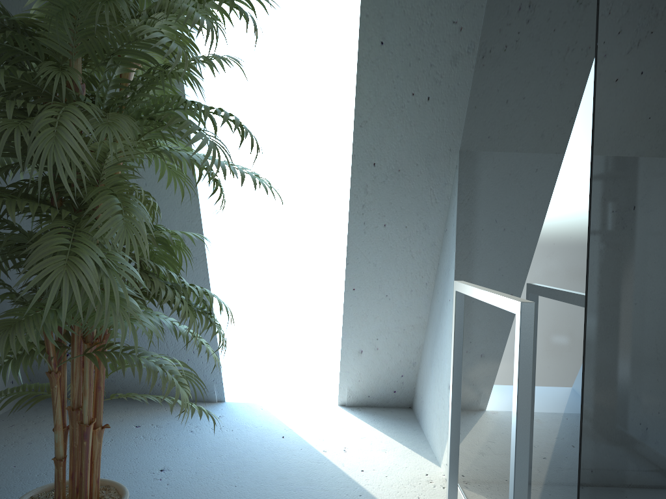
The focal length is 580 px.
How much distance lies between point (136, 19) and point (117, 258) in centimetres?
68

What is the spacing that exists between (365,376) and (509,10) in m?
2.11

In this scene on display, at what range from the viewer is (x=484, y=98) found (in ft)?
6.57

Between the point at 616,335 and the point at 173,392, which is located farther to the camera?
the point at 173,392

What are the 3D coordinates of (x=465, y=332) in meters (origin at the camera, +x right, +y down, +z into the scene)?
(0.50, 0.31, 2.16)

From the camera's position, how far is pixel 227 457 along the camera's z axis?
2.55 m

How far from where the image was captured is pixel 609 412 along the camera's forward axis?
94.5 inches

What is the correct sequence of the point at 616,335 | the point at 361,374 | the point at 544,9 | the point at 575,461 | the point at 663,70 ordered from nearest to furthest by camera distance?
the point at 575,461
the point at 544,9
the point at 663,70
the point at 616,335
the point at 361,374

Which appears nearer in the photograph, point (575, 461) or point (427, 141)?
point (575, 461)

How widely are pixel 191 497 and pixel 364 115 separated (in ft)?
5.25

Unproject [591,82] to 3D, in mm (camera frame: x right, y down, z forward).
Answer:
(524, -340, 1170)

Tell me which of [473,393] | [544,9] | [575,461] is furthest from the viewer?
[473,393]

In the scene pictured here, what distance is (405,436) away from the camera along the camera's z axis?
2.90 metres

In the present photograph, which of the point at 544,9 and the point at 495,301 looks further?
the point at 544,9

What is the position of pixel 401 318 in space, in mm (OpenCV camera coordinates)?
(353, 357, 2970)

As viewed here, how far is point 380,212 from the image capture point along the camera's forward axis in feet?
8.44

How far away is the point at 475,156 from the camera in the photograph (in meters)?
2.10

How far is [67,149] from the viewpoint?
1.05 metres

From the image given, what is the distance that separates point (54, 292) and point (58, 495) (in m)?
0.73

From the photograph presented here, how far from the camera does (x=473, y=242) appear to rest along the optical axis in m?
2.08

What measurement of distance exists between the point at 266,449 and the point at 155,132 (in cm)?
168

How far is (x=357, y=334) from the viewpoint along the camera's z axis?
3.05 m

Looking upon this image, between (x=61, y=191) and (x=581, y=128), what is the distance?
50.5 inches
